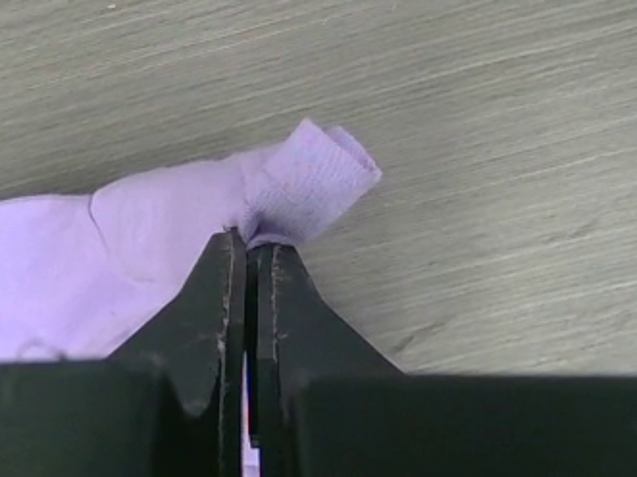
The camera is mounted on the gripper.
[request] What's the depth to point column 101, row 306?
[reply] 14 inches
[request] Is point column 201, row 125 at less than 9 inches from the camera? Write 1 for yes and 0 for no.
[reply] 0
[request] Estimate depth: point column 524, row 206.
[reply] 16 inches
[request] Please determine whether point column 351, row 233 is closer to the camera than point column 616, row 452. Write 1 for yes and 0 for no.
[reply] 0
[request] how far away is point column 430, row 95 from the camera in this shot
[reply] 16 inches
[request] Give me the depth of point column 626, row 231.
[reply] 16 inches
